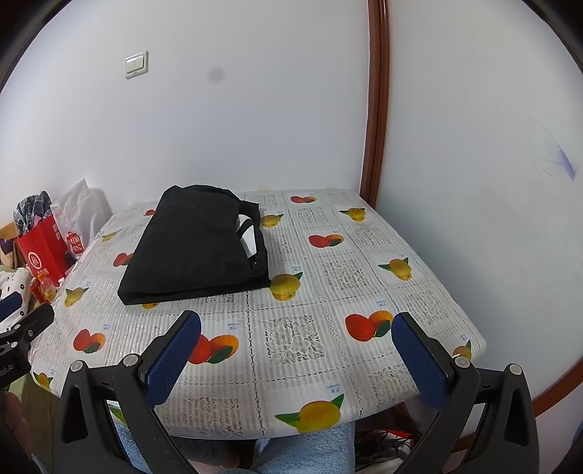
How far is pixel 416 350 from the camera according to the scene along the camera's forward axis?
0.08 metres

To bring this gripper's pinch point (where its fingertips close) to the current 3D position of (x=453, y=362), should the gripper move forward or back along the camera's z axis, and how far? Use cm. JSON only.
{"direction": "back", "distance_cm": 6.7}

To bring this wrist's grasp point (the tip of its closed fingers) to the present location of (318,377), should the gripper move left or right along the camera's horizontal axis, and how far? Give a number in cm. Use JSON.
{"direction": "right", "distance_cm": 2.7}

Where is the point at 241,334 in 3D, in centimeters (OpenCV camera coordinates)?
(-8.1, 12.8, 31.2)

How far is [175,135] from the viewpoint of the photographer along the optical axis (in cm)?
59.5

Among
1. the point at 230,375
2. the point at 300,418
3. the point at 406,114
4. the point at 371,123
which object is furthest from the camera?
the point at 371,123

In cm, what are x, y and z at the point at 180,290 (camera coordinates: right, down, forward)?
(-19.7, 7.3, 34.5)

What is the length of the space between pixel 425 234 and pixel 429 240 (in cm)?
2.2

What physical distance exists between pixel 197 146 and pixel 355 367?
0.73m

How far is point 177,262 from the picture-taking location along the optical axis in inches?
14.17

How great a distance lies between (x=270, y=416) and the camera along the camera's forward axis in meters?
0.21

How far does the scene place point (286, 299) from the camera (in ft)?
1.23

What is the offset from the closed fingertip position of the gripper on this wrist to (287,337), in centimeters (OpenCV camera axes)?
(-1.5, 9.4, 18.5)

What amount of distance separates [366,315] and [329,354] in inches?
3.87

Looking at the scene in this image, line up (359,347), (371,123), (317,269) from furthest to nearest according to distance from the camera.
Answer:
(371,123) > (317,269) > (359,347)

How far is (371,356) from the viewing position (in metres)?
0.28

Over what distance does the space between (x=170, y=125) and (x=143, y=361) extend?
757mm

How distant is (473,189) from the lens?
36.1 centimetres

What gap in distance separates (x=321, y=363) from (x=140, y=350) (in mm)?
276

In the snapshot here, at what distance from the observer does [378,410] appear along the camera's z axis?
0.742 feet

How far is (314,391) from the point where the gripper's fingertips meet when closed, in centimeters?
18.5

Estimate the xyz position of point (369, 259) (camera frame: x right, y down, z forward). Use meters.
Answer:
(0.158, 0.026, 0.471)

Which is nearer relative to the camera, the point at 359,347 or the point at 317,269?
the point at 359,347

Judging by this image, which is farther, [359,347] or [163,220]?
[163,220]

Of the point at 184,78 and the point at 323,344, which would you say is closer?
the point at 323,344

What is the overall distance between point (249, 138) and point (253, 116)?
0.07 metres

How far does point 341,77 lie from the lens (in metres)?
0.57
